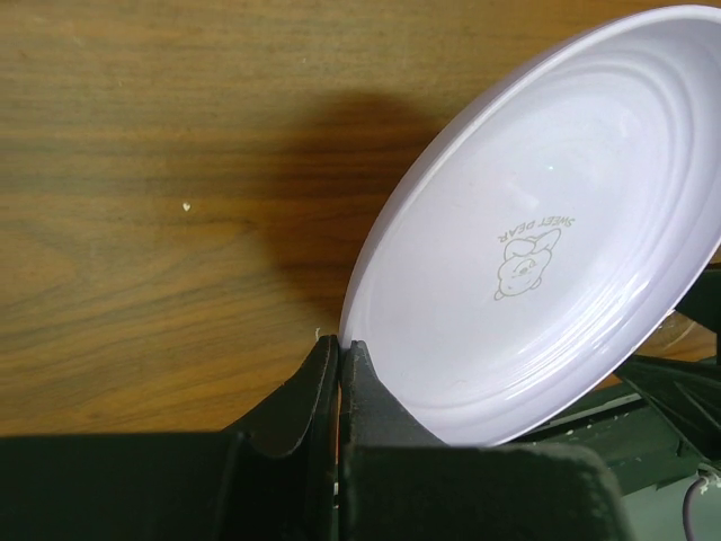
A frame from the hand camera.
front-most of the spot at pixel column 349, row 286, the spot at pixel column 363, row 139: the spot at pixel column 349, row 286
the spot at pixel column 273, row 286 depth value: 25.3 cm
camera-to-spot at pixel column 615, row 210 distance: 19.2 cm
